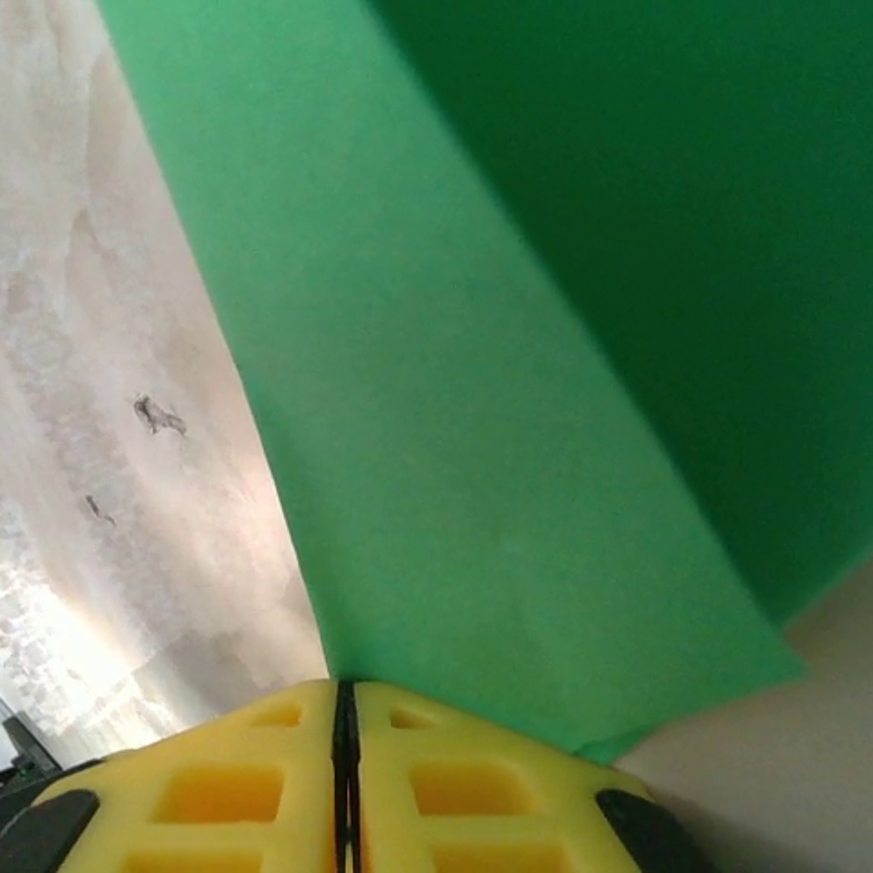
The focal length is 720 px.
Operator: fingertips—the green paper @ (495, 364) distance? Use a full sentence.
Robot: The Euclidean distance from the gripper fingertips to the green paper @ (495, 364) is 2.2 inches.
